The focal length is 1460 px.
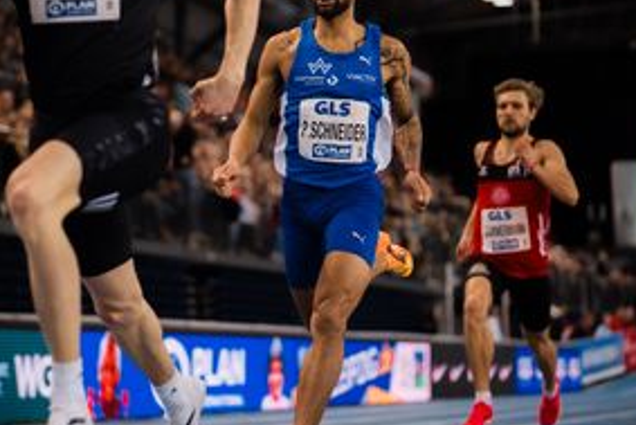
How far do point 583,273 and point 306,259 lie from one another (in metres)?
27.8

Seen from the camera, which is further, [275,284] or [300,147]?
[275,284]

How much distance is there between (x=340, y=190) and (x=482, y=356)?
15.1ft

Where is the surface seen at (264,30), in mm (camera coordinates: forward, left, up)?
(36143, 1337, 4515)

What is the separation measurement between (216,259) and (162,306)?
1242mm

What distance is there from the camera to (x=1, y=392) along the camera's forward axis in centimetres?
1555

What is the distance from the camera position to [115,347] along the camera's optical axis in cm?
1762

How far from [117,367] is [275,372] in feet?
12.9

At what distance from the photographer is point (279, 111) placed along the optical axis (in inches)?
298

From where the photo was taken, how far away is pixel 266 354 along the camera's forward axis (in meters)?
20.9

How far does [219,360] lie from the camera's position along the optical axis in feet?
63.7

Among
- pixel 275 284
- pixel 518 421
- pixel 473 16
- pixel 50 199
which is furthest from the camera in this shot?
pixel 473 16

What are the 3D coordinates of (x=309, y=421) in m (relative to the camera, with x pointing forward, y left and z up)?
(6.83, 0.04, -0.97)

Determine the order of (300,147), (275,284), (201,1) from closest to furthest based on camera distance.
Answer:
1. (300,147)
2. (275,284)
3. (201,1)

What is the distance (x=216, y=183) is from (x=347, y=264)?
75cm

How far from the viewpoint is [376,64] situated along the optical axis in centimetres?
731

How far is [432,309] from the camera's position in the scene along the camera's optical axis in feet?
100

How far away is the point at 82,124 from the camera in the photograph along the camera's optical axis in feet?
17.0

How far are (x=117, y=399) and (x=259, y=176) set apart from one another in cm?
743

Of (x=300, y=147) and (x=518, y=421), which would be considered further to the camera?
(x=518, y=421)

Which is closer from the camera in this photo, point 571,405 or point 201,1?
point 571,405

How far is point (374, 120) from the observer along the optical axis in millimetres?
7253

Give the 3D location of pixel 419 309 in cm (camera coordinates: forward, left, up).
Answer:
(3162, -217, -207)
